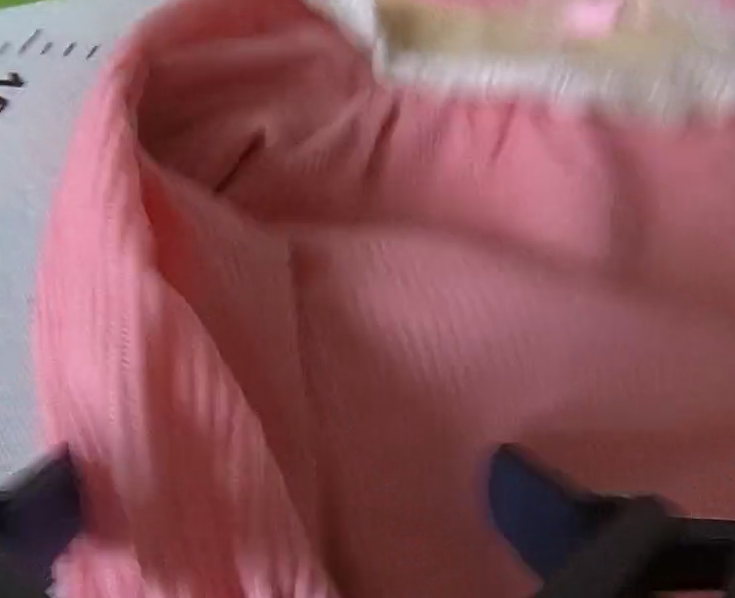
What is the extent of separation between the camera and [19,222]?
208 millimetres

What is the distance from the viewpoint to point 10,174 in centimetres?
22.0

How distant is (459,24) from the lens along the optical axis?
261mm

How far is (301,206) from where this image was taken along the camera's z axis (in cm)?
20.5

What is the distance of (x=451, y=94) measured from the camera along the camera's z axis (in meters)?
0.239

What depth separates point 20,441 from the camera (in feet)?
0.548

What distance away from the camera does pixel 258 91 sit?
0.223 m

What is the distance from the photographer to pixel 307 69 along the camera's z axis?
9.26 inches
